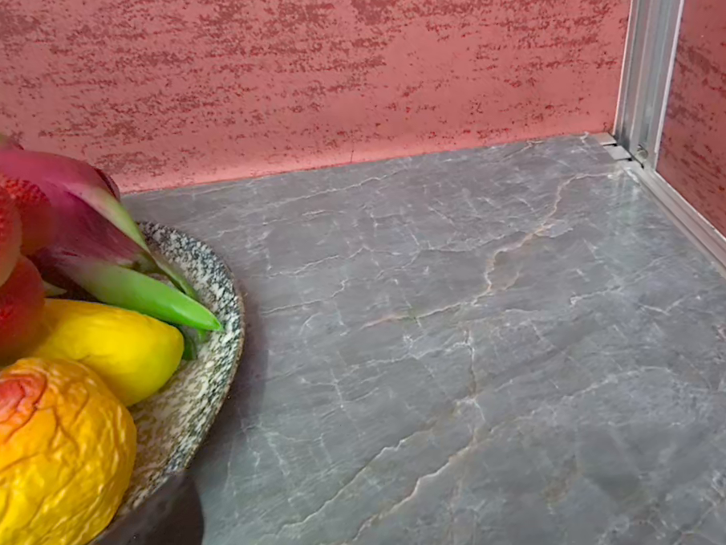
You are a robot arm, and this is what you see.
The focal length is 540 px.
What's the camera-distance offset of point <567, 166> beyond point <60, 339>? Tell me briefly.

Estimated 15.7 centimeters.

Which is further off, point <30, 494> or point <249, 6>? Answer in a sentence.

I'd go with point <249, 6>.

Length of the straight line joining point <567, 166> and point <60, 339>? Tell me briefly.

Somewhere around 35.1 centimeters.

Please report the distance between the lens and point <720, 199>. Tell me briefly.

Roughly 40.1 centimeters from the viewpoint.

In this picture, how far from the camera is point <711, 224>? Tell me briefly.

Looks like 42.1 centimeters.

